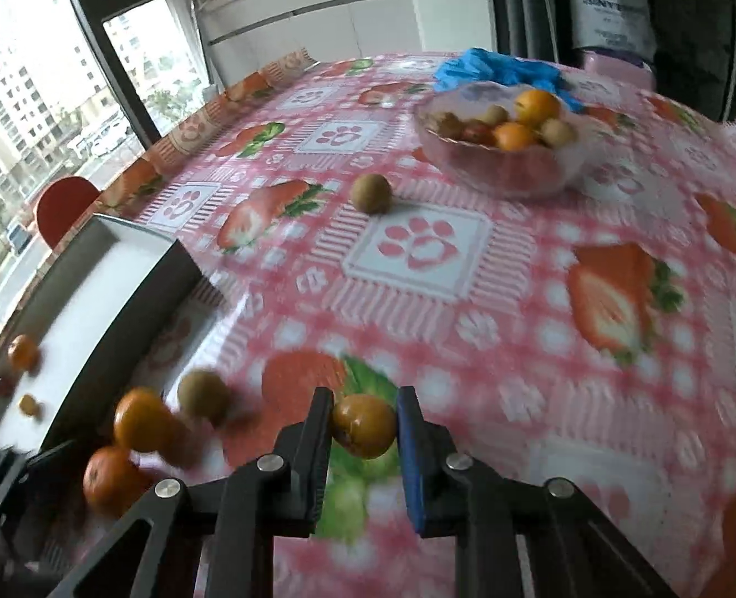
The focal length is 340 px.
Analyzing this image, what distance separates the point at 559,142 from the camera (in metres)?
0.184

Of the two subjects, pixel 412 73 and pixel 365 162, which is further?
pixel 412 73

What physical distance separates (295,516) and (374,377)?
96mm

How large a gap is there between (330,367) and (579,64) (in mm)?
1295

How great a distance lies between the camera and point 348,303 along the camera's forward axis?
0.185m

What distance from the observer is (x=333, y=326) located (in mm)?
178

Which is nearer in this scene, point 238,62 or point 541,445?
point 541,445

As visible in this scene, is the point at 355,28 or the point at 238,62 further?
the point at 238,62

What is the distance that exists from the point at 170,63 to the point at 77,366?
200.0 cm

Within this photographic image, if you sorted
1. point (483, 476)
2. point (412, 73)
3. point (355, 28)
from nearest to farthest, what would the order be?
point (483, 476), point (412, 73), point (355, 28)

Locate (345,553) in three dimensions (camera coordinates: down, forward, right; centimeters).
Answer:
(10.3, 10.9, -0.9)

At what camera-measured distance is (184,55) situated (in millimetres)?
1344

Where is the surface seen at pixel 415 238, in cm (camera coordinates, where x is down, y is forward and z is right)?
(-3.7, 20.4, 2.9)

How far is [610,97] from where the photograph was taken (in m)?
0.298

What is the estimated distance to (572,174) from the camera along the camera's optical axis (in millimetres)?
187

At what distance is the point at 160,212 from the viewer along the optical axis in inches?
12.37

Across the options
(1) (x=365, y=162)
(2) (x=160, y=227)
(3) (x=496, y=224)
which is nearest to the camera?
(3) (x=496, y=224)

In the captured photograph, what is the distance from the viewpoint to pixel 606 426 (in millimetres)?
115

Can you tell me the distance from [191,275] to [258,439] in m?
0.133

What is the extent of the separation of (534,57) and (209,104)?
40.54 inches

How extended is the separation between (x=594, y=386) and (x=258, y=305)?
18.7 cm

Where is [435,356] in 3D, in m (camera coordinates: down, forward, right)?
(0.027, 0.156, 0.031)

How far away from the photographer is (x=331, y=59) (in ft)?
4.091
